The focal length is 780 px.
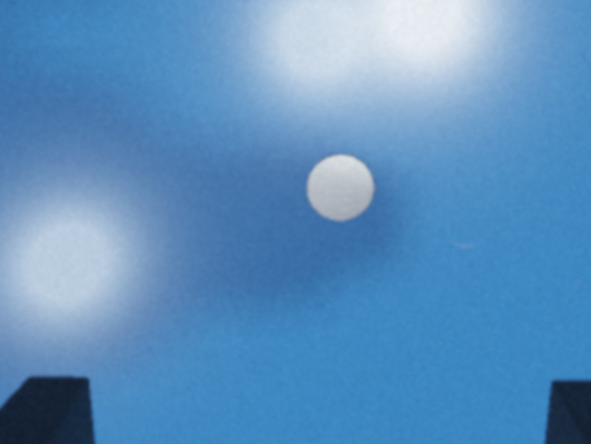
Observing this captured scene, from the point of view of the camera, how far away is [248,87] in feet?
0.916

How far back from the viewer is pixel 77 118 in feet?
0.930

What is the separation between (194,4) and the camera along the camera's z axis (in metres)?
0.272

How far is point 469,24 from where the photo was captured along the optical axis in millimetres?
271

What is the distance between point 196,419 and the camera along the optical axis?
318 mm

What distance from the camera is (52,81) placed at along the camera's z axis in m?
0.280

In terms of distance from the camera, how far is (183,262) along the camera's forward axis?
11.74 inches

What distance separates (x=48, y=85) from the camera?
280 mm
